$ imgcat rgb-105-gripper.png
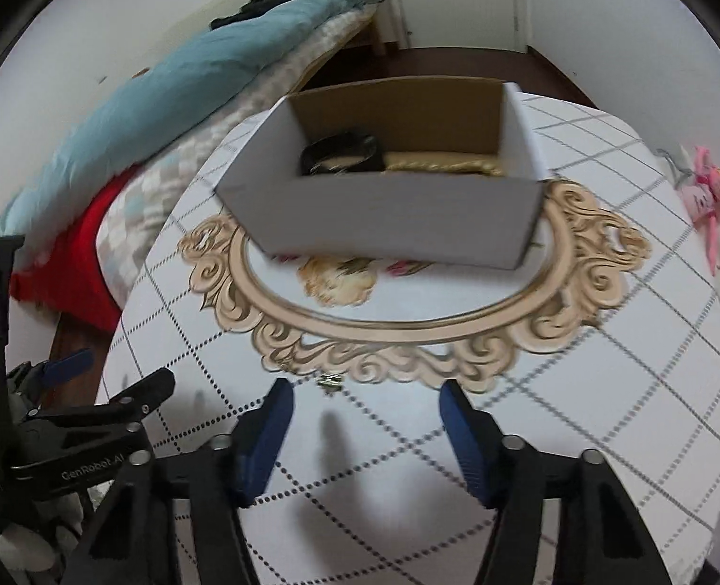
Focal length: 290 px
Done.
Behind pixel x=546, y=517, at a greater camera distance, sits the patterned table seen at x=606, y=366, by 0.026 m.
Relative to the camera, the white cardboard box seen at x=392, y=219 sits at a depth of 0.148 m.
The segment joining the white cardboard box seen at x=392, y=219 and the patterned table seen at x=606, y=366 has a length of 0.147 m.
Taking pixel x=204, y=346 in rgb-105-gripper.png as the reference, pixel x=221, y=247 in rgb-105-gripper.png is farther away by 0.044 m.
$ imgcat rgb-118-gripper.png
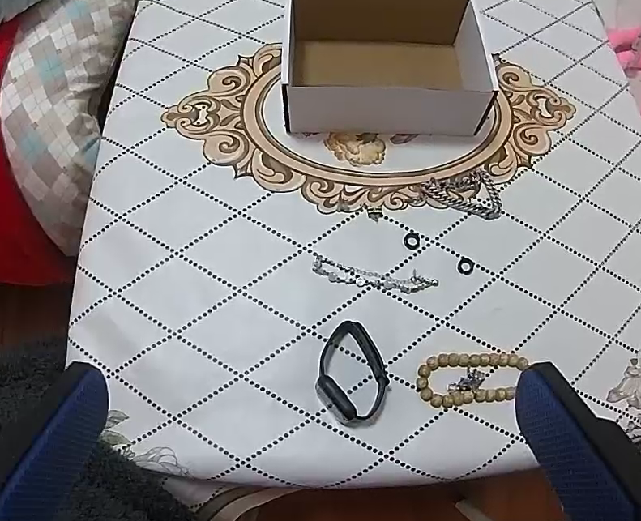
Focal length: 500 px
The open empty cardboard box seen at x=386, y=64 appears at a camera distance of 0.462 m.
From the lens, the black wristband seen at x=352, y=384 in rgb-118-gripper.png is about 0.372 m away.
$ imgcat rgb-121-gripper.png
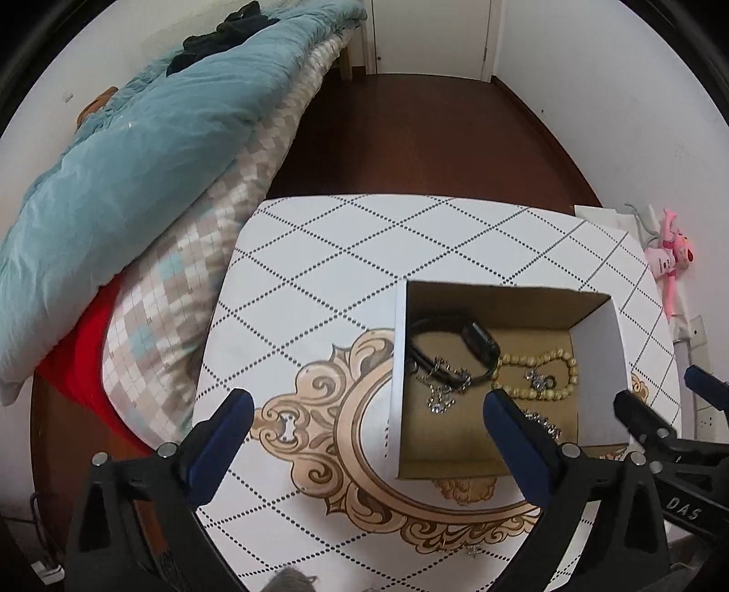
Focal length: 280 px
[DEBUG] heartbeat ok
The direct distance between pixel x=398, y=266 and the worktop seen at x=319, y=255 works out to 0.079 m.
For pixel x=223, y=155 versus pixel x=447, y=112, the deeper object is pixel x=447, y=112.
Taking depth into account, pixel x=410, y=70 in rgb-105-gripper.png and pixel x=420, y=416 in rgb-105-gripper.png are 1.788 m apart.
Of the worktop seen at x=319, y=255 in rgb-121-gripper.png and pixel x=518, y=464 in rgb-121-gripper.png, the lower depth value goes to pixel x=518, y=464 in rgb-121-gripper.png.
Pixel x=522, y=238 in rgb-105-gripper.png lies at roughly 0.133 m from the camera.
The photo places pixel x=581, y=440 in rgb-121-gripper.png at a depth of 0.172 m.
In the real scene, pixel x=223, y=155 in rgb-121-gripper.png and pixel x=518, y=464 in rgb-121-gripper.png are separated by 0.420 m, point to point.
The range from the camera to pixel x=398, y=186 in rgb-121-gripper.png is 0.925 m.
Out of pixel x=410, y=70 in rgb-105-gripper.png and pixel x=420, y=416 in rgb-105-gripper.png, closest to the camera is pixel x=420, y=416 in rgb-105-gripper.png.
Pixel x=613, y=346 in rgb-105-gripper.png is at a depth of 0.121 m.
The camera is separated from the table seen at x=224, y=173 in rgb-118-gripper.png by 0.425 m.
